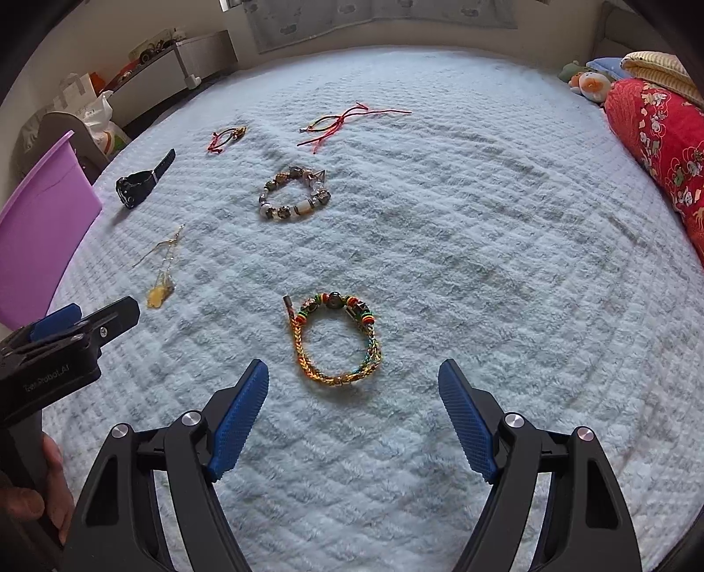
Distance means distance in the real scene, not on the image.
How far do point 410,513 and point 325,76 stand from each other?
0.72m

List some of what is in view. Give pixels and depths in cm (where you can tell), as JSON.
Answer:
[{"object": "woven bracelet", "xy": [337, 340]}, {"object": "pale blue bedspread", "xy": [506, 246], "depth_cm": 16.3}]

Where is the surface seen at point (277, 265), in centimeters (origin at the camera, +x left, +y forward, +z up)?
(5.1, 17.6, 2.3)

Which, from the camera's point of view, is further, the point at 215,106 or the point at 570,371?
the point at 215,106

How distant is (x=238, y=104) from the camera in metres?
0.43

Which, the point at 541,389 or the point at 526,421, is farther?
the point at 541,389

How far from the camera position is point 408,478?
0.340 ft

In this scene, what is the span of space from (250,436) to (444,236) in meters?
0.17

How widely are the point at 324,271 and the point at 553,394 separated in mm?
155

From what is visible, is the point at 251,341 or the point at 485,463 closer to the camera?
the point at 485,463

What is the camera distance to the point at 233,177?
25.0cm

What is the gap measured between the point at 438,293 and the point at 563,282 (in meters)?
0.09

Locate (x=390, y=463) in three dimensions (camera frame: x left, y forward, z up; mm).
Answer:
(-17, 109, -76)

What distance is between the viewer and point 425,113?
28.5 centimetres

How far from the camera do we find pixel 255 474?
0.11 metres

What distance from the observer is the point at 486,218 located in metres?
0.18

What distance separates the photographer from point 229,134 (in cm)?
33.2

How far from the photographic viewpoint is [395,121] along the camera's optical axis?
27.7 cm
